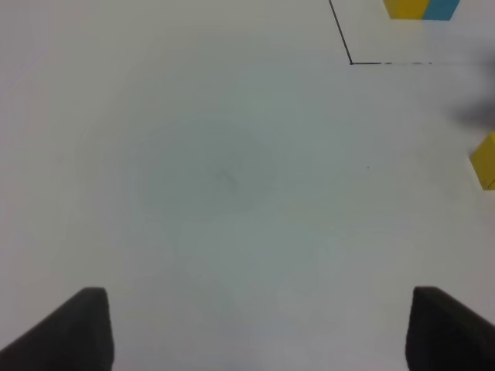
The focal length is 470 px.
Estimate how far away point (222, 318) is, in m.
0.350
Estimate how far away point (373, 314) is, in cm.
36.1
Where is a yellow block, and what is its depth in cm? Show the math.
Pixel: (482, 158)
Edges: (482, 141), (482, 188)
Size in pixels = 188 - 141 = 47 px
True size ≈ 4.4 cm
Depth = focal length × true size / size in pixels = 470 × 4.4 / 47 = 44.0 cm
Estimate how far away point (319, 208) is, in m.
0.412
